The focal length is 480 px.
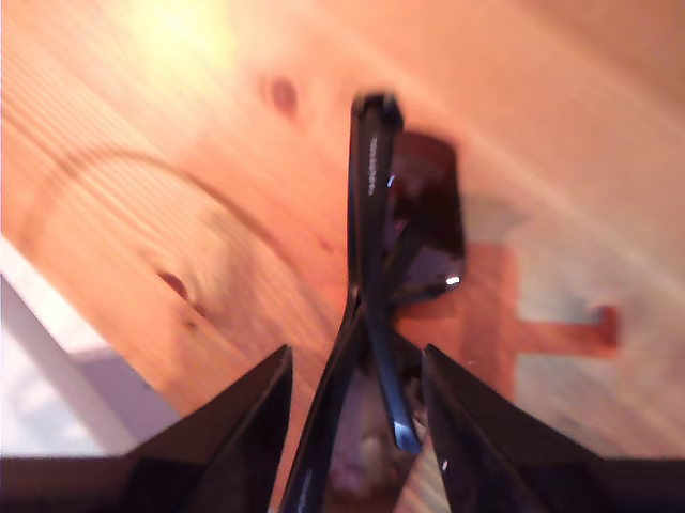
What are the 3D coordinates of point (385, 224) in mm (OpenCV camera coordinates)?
(11, -11, 151)

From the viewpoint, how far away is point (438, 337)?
7.62 inches

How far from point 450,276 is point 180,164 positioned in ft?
0.42

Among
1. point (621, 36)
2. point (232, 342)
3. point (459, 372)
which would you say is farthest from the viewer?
point (232, 342)

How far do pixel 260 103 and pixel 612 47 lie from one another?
138 millimetres

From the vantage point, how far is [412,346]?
194 mm

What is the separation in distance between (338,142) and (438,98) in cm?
4.3

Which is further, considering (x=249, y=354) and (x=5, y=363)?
(x=5, y=363)

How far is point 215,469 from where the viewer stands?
7.8cm

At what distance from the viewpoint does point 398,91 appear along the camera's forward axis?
0.20m

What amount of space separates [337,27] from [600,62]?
10.2 cm

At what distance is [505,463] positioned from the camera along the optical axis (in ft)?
0.26

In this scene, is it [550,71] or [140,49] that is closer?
[550,71]

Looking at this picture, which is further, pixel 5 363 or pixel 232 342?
pixel 5 363

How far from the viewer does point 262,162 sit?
0.21m

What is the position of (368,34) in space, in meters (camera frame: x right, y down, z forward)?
(0.008, -0.091, 0.198)

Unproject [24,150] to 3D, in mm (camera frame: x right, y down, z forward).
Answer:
(-157, -53, 234)

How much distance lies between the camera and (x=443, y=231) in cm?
19.0

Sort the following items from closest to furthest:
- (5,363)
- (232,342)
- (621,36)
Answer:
(621,36)
(232,342)
(5,363)

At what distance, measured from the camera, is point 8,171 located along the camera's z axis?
23.6cm

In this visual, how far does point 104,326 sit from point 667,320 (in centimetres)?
23.4

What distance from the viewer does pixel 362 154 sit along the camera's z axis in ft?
0.47

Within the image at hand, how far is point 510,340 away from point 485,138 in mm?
79
